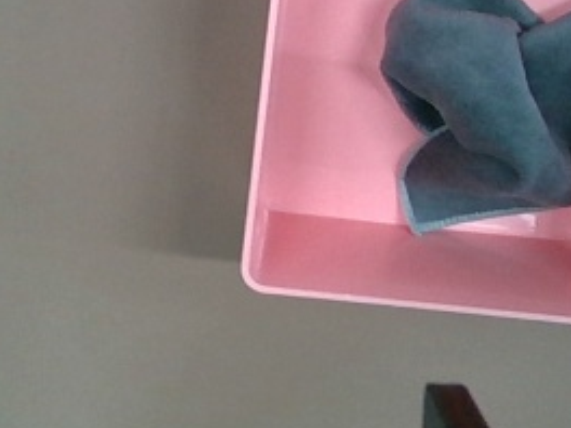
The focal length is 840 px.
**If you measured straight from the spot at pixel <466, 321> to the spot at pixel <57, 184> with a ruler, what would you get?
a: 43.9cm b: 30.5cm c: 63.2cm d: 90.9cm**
b

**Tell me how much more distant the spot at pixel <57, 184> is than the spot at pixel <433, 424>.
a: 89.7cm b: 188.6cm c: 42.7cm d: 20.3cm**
c

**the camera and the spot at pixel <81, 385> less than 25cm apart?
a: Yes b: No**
b

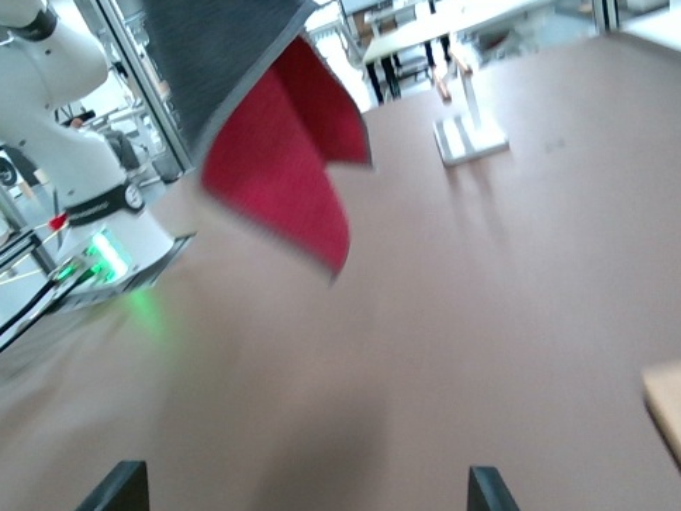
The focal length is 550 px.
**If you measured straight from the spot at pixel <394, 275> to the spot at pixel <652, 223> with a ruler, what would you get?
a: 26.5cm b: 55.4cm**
a

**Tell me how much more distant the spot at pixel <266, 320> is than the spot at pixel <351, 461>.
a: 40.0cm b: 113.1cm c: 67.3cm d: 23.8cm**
d

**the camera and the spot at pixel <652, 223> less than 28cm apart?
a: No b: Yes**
a

